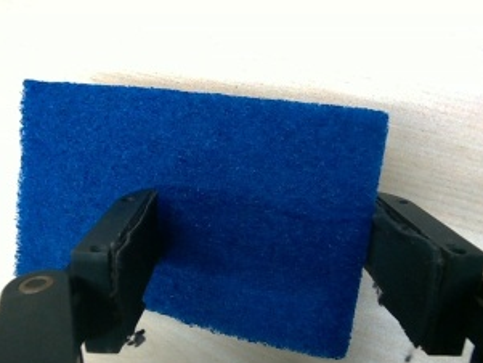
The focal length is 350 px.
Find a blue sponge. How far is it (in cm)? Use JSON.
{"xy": [260, 166], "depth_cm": 10.9}
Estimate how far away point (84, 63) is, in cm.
14.4
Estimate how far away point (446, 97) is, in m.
0.116
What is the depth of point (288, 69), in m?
0.127
